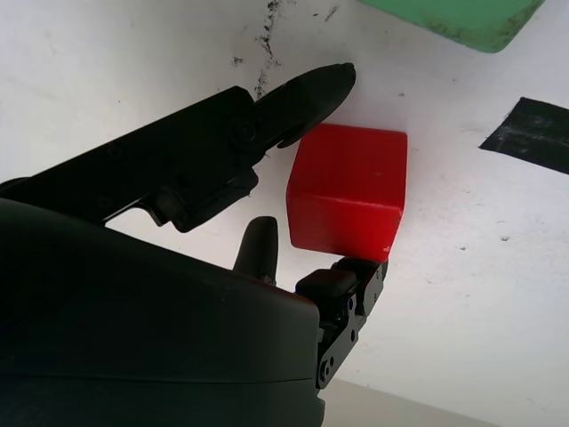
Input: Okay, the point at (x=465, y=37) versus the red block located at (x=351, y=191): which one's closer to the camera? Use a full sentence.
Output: In this photo, of the point at (x=465, y=37) and the red block located at (x=351, y=191), the one closer to the camera is the point at (x=465, y=37).
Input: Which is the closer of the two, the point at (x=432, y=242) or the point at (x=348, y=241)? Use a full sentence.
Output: Of the point at (x=432, y=242) and the point at (x=348, y=241), the shallower in depth is the point at (x=348, y=241).
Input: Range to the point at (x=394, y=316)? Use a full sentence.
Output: Measured from the camera, the point at (x=394, y=316) is 35.7 cm away.
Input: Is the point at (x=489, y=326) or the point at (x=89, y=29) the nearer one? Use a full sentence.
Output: Measured from the camera, the closer of the point at (x=489, y=326) and the point at (x=89, y=29) is the point at (x=89, y=29).
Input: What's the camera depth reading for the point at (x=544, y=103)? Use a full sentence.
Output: The point at (x=544, y=103) sits 14.0 cm from the camera.
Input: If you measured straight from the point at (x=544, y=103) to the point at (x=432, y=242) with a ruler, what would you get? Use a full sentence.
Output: The actual distance between the point at (x=544, y=103) and the point at (x=432, y=242) is close to 11.7 cm.
